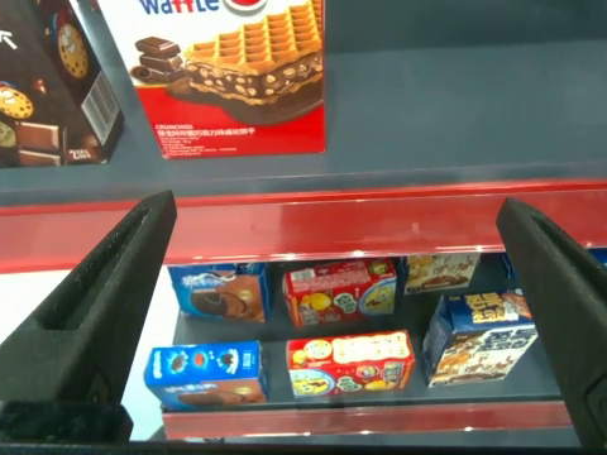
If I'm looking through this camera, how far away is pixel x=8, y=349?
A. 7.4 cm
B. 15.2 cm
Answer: A
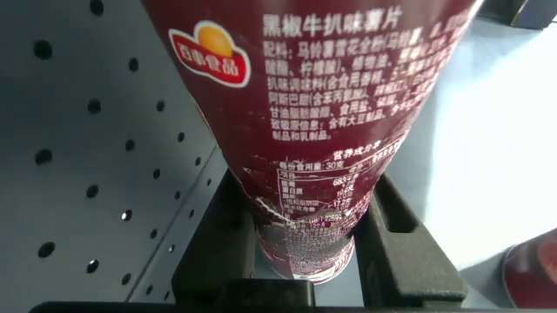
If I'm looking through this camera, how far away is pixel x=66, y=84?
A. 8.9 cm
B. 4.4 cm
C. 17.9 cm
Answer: A
